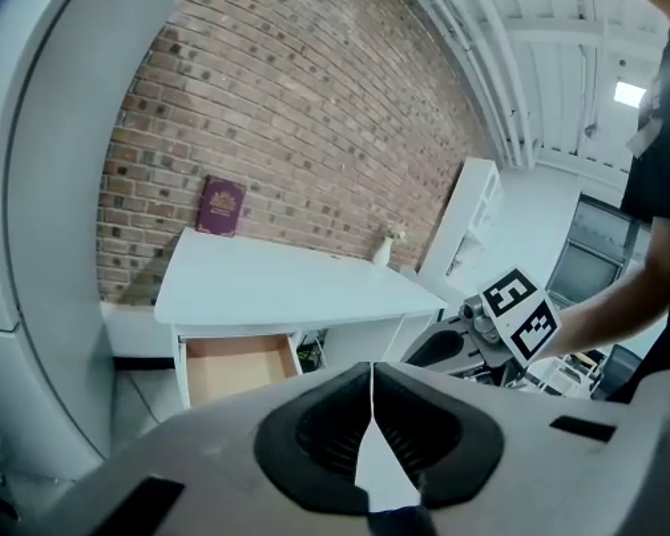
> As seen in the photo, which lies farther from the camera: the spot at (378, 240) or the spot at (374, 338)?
The spot at (378, 240).
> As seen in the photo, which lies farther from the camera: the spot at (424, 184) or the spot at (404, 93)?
The spot at (424, 184).
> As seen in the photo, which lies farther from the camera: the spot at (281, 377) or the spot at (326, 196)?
The spot at (326, 196).
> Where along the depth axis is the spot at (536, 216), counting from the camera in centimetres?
173 centimeters.
